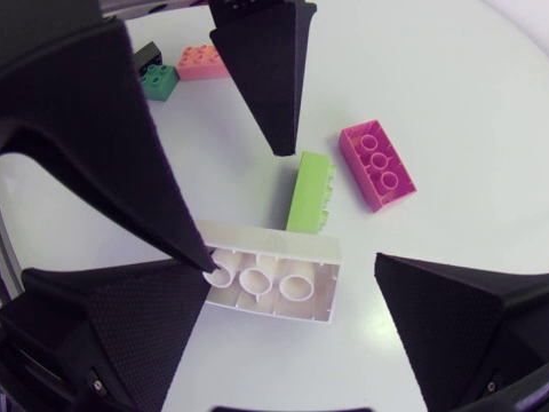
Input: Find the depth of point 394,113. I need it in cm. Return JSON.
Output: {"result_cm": 20.5}
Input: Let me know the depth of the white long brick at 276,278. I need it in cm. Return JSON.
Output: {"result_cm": 9.5}
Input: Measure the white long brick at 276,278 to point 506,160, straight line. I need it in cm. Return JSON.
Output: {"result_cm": 26.3}
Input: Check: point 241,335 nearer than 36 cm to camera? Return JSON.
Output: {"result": true}
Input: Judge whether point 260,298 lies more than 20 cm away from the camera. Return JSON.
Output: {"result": false}
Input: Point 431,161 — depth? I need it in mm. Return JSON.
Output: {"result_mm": 190}
